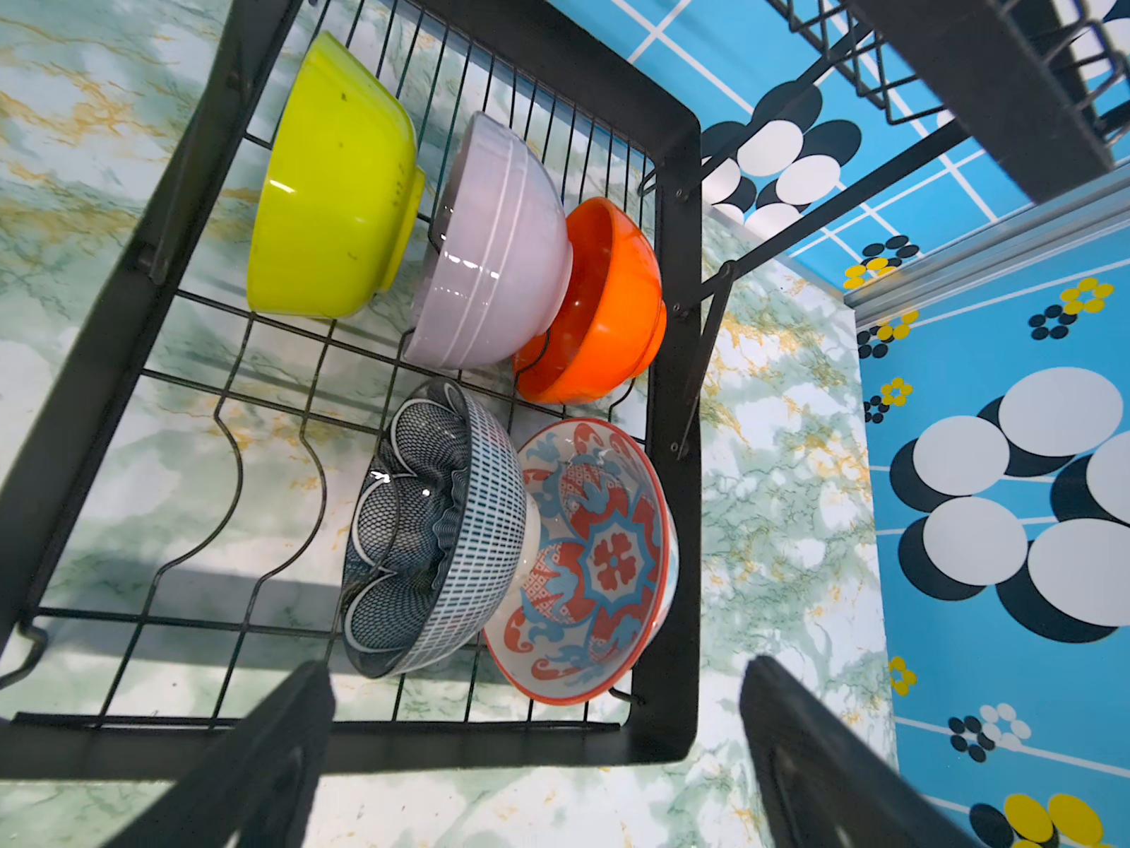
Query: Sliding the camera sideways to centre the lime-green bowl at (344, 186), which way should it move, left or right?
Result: Left.
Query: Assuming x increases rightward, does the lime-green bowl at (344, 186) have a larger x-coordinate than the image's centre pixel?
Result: No.
